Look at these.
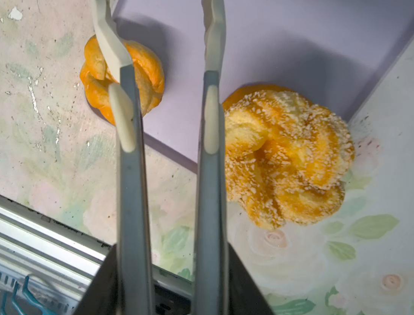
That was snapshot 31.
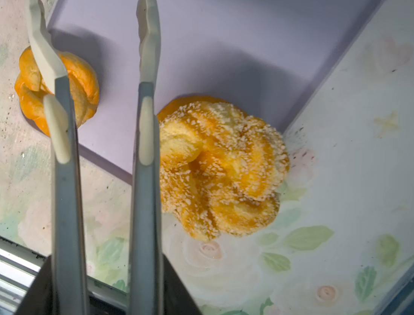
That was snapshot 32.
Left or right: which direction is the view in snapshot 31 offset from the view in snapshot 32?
left

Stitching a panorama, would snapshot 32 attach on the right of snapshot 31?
yes

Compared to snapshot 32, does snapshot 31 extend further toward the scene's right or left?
left

